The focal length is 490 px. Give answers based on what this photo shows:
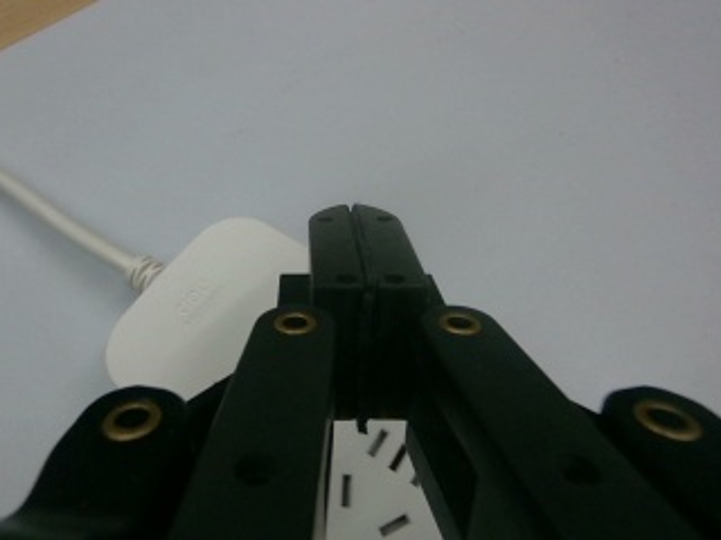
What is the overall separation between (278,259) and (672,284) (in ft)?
0.485

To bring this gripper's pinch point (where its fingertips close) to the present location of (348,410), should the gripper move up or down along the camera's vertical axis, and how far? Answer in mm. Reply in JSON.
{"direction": "down", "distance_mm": 30}

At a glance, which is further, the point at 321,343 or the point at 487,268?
the point at 487,268

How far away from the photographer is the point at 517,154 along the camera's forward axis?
0.221m

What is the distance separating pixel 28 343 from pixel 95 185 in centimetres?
7.2

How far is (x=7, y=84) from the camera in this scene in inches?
8.90

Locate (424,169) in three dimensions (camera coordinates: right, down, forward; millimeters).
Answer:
(27, -43, 214)

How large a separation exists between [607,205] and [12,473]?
238 mm

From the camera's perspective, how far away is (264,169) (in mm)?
209

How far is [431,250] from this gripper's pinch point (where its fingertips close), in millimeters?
92

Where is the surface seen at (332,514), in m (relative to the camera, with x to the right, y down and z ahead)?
(-0.007, 0.060, 0.119)

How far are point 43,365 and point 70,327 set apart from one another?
16 millimetres

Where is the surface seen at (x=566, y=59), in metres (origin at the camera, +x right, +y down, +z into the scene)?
(0.103, -0.106, 0.255)

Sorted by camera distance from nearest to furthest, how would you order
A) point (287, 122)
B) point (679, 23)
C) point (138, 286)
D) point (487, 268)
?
point (138, 286) < point (487, 268) < point (287, 122) < point (679, 23)

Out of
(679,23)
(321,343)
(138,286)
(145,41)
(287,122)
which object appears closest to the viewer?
(321,343)

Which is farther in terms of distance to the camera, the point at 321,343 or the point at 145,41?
the point at 145,41

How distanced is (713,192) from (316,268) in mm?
204

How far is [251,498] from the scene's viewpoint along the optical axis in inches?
1.87

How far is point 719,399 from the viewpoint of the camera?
172 millimetres

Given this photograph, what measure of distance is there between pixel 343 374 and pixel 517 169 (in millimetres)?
161

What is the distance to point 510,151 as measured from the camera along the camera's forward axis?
222 millimetres

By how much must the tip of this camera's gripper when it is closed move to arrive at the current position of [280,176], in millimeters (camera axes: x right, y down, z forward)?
(-29, -36, 100)

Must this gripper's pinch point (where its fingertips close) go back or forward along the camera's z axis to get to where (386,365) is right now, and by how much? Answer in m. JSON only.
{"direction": "back", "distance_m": 0.022}

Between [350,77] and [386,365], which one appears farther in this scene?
[350,77]

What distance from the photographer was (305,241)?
0.629 feet

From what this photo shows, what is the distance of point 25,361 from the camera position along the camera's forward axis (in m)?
0.161

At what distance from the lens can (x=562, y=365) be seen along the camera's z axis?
0.572ft
